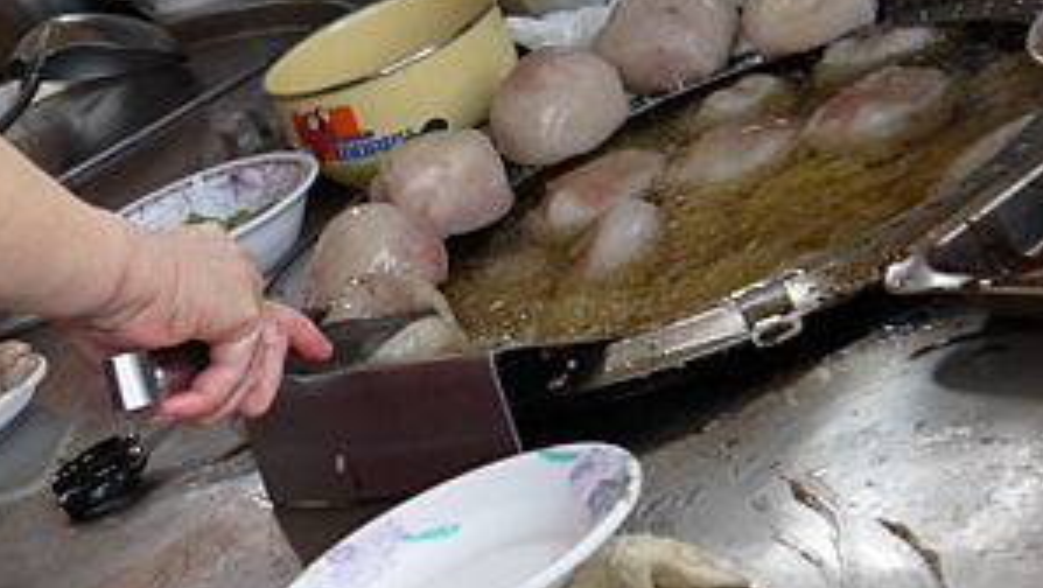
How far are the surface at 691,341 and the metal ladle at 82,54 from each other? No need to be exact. about 0.8 metres
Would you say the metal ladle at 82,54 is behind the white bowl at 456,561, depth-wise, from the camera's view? yes
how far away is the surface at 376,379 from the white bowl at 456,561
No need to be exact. about 0.1 metres
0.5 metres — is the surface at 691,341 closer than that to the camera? no
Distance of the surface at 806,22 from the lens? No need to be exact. about 1.5 metres
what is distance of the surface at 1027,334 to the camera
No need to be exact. about 1.2 metres
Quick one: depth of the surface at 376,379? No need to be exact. about 1.3 metres
